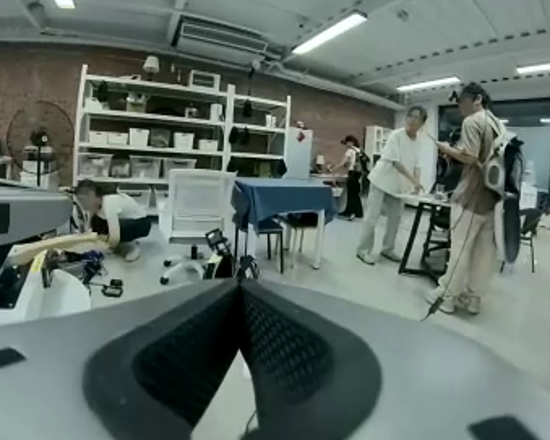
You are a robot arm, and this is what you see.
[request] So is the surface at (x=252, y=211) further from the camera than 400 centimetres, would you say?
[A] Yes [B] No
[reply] B
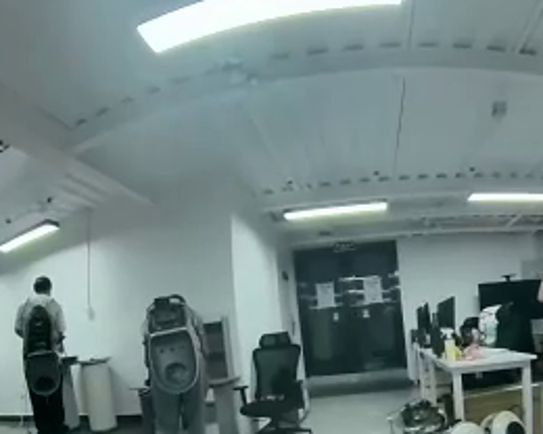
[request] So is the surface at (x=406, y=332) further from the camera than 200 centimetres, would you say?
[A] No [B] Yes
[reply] B
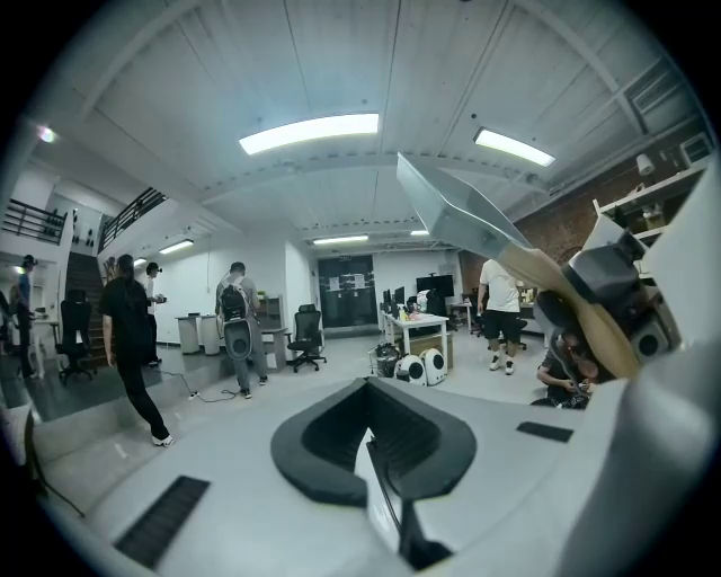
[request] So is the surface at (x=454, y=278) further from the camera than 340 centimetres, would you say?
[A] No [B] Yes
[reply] B
